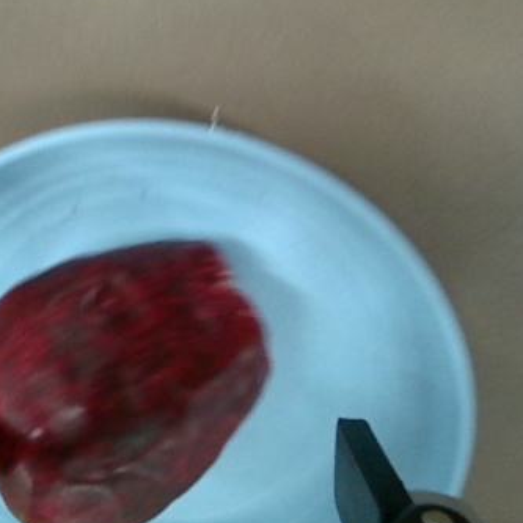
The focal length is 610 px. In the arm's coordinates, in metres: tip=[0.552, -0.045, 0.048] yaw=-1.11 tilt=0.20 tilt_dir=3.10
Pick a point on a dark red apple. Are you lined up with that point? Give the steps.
Dark red apple: at (117, 369)
Going straight down, the gripper lands at: (155, 453)
Offset right in the picture ≈ -0.005 m
Offset up in the picture ≈ 0.033 m
Picture right, in the arm's axes = (cos(yaw), sin(yaw)) = (cos(-1.11), sin(-1.11)) = (0.445, -0.896)
Picture up, in the arm's axes = (-sin(yaw), cos(yaw)) = (0.896, 0.445)
Move = offset right × picture right + offset up × picture up = -0.005 × (0.445, -0.896) + 0.033 × (0.896, 0.445) = (0.027, 0.019) m
Target = tip + move = (0.552, -0.045) + (0.027, 0.019) = (0.579, -0.026) m
Length of the move = √(0.027² + 0.019²) = 0.033 m
Lined up (within 0.02 m)? 0.033 ≥ 0.02, so no
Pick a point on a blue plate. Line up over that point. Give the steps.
Blue plate: at (362, 325)
Going straight down, the gripper lands at: (155, 453)
Offset right in the picture ≈ 0.062 m
Offset up in the picture ≈ 0.019 m
Picture right, in the arm's axes = (cos(yaw), sin(yaw)) = (cos(-1.11), sin(-1.11)) = (0.445, -0.896)
Picture up, in the arm's axes = (-sin(yaw), cos(yaw)) = (0.896, 0.445)
Move = offset right × picture right + offset up × picture up = 0.062 × (0.445, -0.896) + 0.019 × (0.896, 0.445) = (0.045, -0.047) m
Target = tip + move = (0.552, -0.045) + (0.045, -0.047) = (0.597, -0.092) m
Length of the move = √(0.045² + (-0.047)²) = 0.065 m
Already lined up (within 0.02 m)? 0.065 ≥ 0.02, so no
